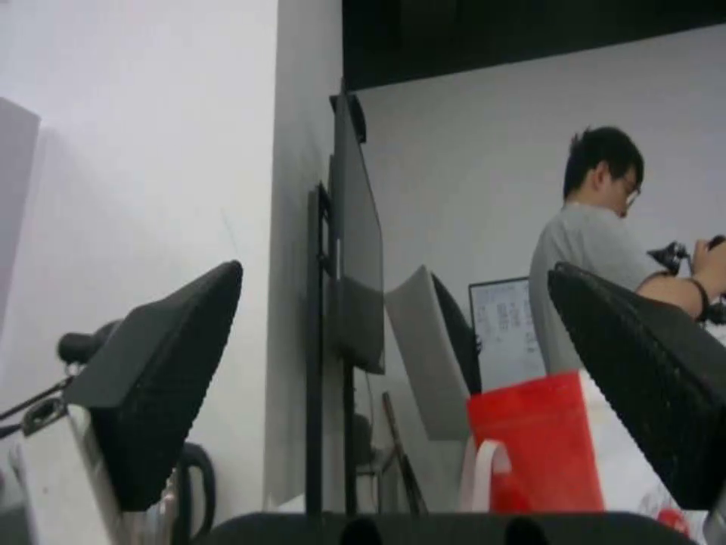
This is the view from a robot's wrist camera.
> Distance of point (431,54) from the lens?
3.93 metres
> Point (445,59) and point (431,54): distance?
0.16 metres
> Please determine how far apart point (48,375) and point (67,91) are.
0.79 metres
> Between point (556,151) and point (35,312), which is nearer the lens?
point (35,312)
